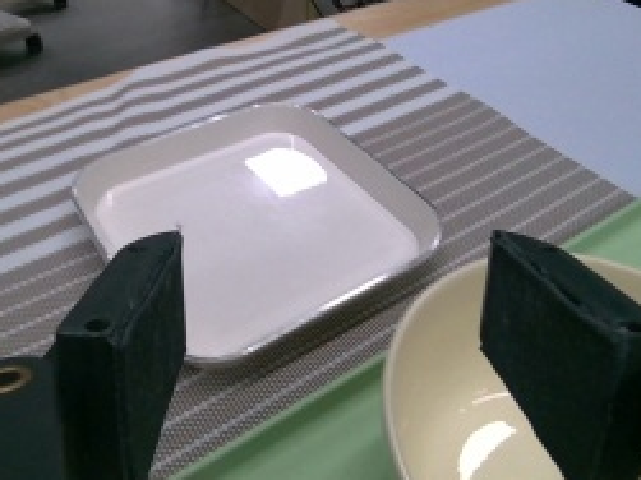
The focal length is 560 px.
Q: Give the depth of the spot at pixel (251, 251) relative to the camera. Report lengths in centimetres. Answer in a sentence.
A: The depth of the spot at pixel (251, 251) is 27.4 centimetres.
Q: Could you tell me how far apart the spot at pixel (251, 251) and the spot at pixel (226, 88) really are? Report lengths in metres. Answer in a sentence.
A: Measured point to point, the spot at pixel (251, 251) and the spot at pixel (226, 88) are 0.162 metres apart.
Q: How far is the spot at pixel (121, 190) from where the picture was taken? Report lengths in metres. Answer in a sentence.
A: In camera coordinates, the spot at pixel (121, 190) has a depth of 0.299 metres.
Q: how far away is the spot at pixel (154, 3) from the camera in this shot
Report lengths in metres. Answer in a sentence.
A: In camera coordinates, the spot at pixel (154, 3) has a depth of 1.901 metres.
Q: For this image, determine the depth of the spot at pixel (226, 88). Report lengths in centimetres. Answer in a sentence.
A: Along the camera's viewing axis, the spot at pixel (226, 88) is 38.6 centimetres out.
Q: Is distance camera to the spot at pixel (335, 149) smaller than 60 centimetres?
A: Yes.
